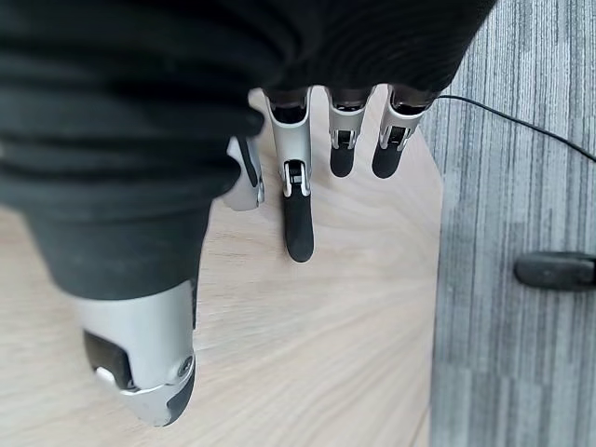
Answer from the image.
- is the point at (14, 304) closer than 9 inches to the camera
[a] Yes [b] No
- a
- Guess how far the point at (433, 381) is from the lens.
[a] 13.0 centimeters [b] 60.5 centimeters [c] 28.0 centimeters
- b
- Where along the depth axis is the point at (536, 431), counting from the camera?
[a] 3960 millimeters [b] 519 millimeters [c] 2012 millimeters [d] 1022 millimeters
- b
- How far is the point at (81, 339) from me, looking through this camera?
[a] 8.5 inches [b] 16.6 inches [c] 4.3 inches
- c
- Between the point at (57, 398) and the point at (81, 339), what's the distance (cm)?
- 2.1 centimeters
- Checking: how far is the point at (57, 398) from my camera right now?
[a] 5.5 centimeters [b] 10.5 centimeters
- b
